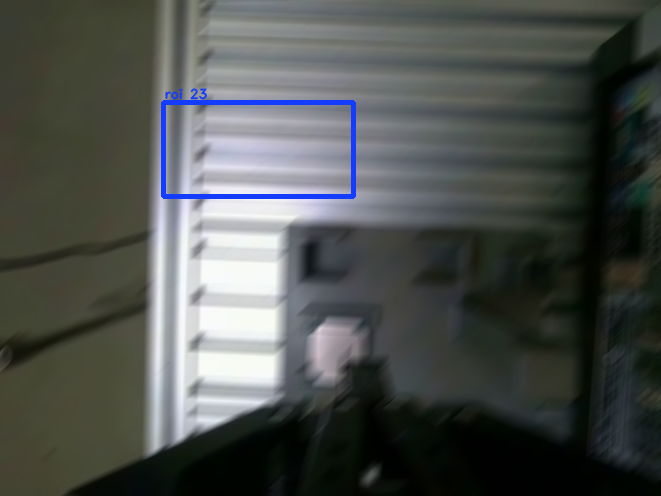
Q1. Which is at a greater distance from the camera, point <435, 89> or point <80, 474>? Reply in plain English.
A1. The more distant is point <80, 474>.

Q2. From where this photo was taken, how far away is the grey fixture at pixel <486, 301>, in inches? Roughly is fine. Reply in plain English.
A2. About 13 inches from the camera.

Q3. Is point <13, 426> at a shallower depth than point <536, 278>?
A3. No

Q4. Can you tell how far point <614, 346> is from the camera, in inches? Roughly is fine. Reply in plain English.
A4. Close to 13 inches.

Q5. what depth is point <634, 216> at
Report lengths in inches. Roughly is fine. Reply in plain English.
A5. It's roughly 11 inches from the lens.

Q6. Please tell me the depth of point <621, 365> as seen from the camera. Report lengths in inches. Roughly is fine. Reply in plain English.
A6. Close to 13 inches.

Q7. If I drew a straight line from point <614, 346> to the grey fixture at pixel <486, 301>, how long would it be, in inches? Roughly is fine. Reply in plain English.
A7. Best guess: 4 inches.

